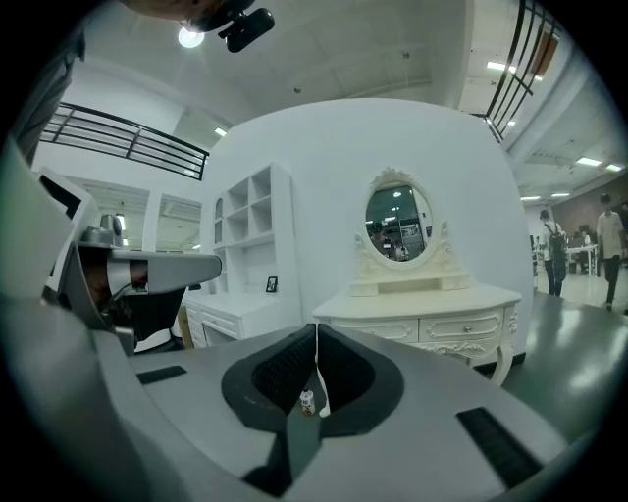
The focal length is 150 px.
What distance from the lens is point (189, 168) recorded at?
2336mm

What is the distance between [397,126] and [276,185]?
1146 millimetres

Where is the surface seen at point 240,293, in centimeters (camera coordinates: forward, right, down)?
(142.5, -78.9, 43.0)

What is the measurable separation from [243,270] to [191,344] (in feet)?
3.27

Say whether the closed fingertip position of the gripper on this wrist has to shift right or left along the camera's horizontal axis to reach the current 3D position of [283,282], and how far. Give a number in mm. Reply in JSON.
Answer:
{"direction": "left", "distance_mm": 243}

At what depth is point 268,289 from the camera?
1359 millimetres

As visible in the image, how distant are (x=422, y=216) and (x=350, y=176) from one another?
61.1cm

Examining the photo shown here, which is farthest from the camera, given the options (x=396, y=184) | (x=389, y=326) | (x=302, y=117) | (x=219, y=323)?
(x=302, y=117)

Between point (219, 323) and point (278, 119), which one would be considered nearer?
point (219, 323)

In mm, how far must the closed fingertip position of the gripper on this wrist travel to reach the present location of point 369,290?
831

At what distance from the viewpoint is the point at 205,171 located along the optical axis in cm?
247.4

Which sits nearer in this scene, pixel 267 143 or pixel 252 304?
pixel 252 304

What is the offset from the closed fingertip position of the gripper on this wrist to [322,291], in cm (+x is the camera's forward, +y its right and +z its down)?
(105.1, 5.4, 25.9)

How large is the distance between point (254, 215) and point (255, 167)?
84.2 cm

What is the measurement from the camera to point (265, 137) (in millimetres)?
1613

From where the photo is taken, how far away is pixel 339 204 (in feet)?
3.70

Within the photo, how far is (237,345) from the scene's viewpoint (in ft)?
0.23

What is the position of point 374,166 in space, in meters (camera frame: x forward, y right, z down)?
(1.006, 0.445, -0.666)

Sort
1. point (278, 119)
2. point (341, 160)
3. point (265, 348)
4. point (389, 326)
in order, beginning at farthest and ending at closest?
point (278, 119), point (341, 160), point (389, 326), point (265, 348)

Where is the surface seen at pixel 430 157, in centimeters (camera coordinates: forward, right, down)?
(81.6, 83.2, -69.8)

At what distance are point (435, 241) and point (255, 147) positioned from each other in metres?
2.27

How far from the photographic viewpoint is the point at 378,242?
987 millimetres

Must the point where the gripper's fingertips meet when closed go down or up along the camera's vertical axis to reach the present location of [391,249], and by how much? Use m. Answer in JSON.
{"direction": "up", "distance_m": 0.074}

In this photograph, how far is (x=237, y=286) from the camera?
1.45m

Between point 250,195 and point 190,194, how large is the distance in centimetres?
211.5

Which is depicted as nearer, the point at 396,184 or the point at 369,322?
the point at 369,322

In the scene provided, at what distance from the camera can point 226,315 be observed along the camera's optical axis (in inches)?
30.83
